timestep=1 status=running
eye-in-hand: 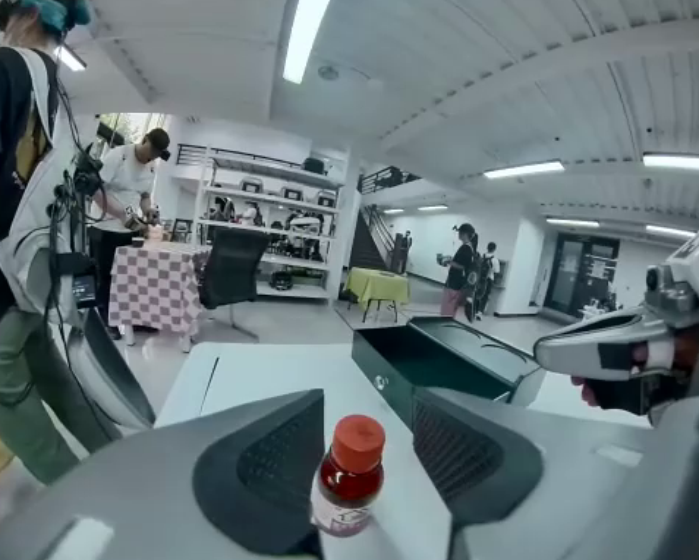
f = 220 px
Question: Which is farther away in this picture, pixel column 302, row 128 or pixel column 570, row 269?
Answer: Pixel column 570, row 269

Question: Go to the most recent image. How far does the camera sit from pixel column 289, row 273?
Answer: 10.7ft

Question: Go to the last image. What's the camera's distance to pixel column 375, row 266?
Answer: 20.9ft

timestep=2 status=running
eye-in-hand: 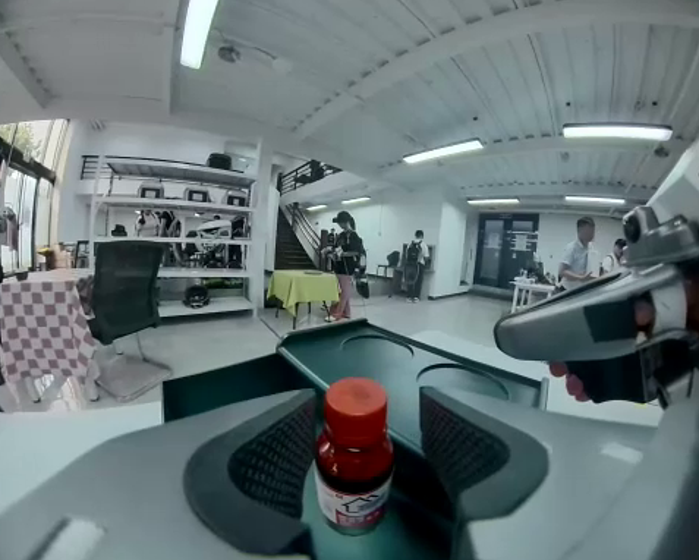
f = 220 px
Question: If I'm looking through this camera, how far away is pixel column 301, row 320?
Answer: 9.7ft

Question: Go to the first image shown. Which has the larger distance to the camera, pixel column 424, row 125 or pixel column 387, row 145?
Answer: Pixel column 387, row 145

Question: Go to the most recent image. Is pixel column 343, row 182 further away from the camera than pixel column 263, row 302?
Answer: Yes

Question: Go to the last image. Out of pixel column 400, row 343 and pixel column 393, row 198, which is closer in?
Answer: Pixel column 400, row 343

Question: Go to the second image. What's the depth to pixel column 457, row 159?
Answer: 10.8ft

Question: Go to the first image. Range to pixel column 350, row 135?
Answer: 10.9ft

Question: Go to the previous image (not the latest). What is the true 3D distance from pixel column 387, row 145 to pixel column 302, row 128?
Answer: 4.5ft

